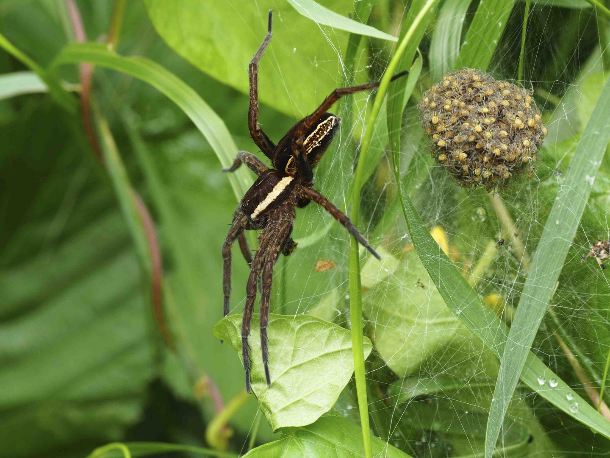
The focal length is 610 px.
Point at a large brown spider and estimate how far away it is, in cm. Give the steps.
Pixel: (281, 197)
Endpoints: (247, 389), (271, 11)
Size in pixels = sqrt((271 - 247)^2 + (389 - 11)^2) = 379 px
Real size: about 6.8 cm
Depth = focal length * real size / size in pixels = 610 * 6.8 / 379 = 10.9 cm
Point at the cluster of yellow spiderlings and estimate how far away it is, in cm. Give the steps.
Pixel: (481, 128)
Endpoints: (429, 89), (530, 163)
Size in pixels = sqrt((530 - 429)^2 + (163 - 89)^2) = 125 px
Real size: about 1.8 cm
Depth = focal length * real size / size in pixels = 610 * 1.8 / 125 = 8.8 cm
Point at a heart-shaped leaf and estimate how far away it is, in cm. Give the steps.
Pixel: (296, 366)
Endpoints: (216, 324), (342, 389)
Size in pixels = sqrt((342 - 216)^2 + (389 - 324)^2) = 142 px
Real size: about 2.0 cm
Depth = focal length * real size / size in pixels = 610 * 2.0 / 142 = 8.6 cm
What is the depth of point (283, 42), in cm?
10.9
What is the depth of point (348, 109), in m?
0.101
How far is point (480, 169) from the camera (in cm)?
8.5
